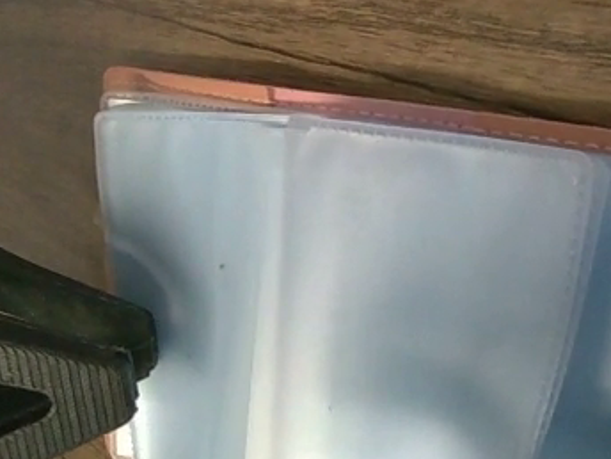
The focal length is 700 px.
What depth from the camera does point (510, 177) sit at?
0.099 m

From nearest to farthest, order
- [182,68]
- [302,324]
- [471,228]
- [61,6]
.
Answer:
[471,228]
[302,324]
[182,68]
[61,6]

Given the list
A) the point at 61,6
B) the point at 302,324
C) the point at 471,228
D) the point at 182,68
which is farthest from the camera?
the point at 61,6

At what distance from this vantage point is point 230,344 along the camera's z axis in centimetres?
14.4

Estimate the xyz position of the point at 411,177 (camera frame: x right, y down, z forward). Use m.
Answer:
(0.017, -0.008, 0.108)

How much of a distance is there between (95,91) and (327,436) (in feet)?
0.375

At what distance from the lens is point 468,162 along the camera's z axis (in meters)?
0.103

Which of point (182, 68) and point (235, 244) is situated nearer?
point (235, 244)

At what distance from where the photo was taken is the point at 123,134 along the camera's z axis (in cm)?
15.4

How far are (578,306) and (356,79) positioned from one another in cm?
5.9

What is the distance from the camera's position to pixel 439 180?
0.106 meters

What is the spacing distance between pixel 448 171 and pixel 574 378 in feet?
0.117

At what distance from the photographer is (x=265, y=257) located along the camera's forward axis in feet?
0.436

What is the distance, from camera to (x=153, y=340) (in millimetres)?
157

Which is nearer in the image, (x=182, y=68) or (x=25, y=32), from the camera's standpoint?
(x=182, y=68)

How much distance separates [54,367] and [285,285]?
47 mm

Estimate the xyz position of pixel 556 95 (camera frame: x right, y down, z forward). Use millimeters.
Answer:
(38, -20, 104)

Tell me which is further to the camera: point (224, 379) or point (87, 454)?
point (87, 454)

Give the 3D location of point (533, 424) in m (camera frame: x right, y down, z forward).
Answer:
(0.035, 0.030, 0.102)

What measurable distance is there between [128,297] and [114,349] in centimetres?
1.3

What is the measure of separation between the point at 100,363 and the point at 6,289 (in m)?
0.034

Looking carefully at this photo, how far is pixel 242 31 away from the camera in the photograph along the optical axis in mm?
149

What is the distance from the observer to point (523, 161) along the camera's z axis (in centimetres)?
9.8
